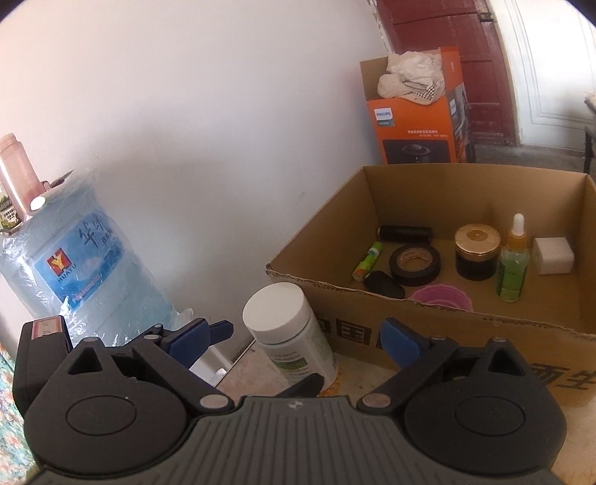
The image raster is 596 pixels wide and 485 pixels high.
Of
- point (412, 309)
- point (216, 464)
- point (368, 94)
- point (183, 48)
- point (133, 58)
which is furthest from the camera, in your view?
point (368, 94)

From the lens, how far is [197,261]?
0.794 metres

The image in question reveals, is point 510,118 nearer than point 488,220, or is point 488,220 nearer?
point 488,220

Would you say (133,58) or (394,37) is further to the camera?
(394,37)

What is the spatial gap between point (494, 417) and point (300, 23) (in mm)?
1367

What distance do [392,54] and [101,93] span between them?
1.401m

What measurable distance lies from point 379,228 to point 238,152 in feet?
2.030

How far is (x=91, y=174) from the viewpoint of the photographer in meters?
0.372

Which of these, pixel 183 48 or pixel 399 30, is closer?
pixel 183 48

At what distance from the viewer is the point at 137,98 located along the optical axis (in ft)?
1.863

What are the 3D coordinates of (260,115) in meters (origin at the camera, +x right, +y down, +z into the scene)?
(-0.123, -0.477, 0.869)

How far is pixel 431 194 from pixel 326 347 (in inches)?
8.98

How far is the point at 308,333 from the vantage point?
0.201m

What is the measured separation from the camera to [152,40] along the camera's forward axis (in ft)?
1.772

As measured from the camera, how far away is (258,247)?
960 mm

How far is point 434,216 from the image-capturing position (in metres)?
0.333

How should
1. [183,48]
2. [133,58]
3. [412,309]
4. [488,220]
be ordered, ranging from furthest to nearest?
[183,48] > [133,58] > [488,220] > [412,309]

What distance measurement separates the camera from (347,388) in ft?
0.762

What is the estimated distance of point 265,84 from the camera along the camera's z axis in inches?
33.85

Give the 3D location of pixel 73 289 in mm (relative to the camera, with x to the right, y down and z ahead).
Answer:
(-354, 55, 336)

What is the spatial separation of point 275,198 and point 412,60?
1.007 m

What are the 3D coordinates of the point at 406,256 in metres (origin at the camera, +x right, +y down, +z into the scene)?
(0.140, 0.003, 0.333)

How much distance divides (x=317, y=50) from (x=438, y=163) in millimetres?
1100
